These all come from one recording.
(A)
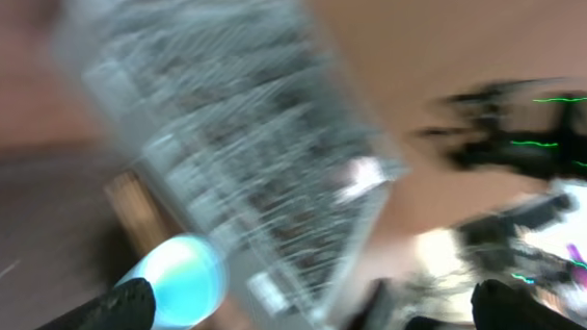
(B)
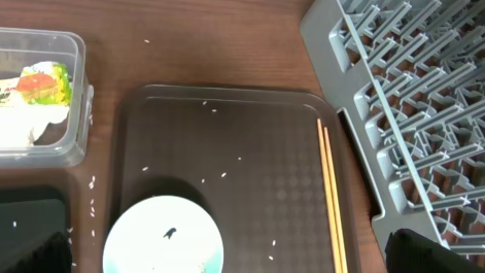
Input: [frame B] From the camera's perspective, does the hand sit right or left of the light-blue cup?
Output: right
